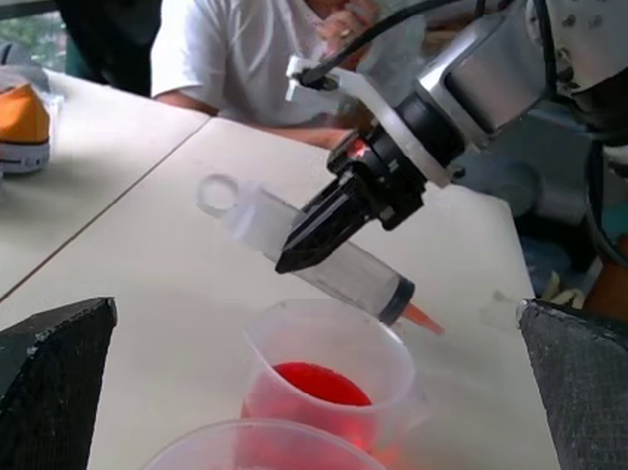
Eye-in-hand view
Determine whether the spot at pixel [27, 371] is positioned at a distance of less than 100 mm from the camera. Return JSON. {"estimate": true}
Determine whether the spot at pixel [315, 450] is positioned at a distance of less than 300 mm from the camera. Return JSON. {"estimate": true}
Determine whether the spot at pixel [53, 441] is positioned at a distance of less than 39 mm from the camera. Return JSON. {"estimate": false}
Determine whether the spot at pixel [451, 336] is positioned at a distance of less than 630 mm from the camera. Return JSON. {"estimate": true}
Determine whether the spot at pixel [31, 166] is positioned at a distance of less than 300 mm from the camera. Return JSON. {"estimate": false}
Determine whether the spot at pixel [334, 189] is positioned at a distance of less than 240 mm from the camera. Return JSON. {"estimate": false}
